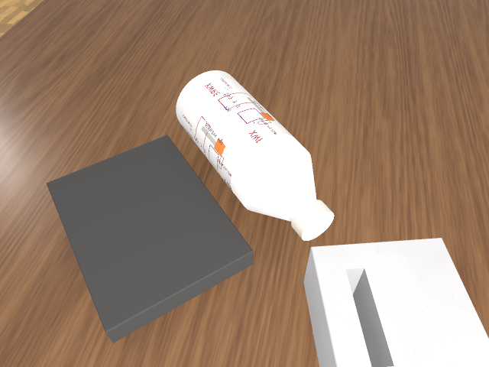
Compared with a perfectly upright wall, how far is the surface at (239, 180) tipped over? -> 21°
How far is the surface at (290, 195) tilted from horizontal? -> 41°
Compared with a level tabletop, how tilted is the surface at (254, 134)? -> 10°
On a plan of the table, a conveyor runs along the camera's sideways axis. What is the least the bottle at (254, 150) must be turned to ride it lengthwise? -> 59°
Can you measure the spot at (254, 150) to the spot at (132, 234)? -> 11 centimetres
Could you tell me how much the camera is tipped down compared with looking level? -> 49°
